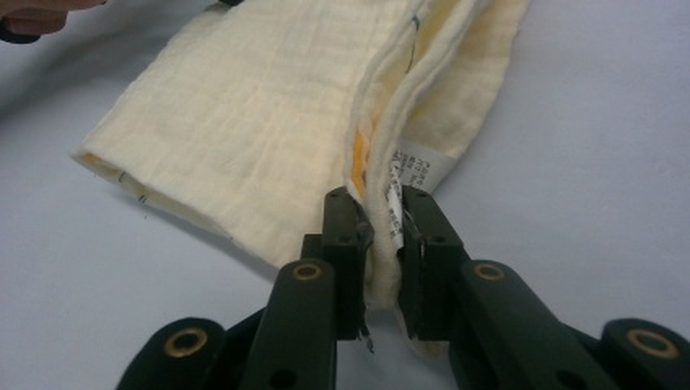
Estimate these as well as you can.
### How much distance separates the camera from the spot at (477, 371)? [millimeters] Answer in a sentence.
The spot at (477, 371) is at a depth of 62 mm.

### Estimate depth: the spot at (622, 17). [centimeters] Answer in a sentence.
Seen from the camera, the spot at (622, 17) lies at a depth of 14.2 cm.

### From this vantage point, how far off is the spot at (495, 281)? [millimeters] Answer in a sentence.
The distance between the lens and the spot at (495, 281) is 66 mm.

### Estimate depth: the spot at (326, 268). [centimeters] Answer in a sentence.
From the viewpoint of this photo, the spot at (326, 268) is 7.1 cm away.

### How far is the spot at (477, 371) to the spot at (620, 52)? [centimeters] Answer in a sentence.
A straight line from the spot at (477, 371) to the spot at (620, 52) would be 14.2 cm long.

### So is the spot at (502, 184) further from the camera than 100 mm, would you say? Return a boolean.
True

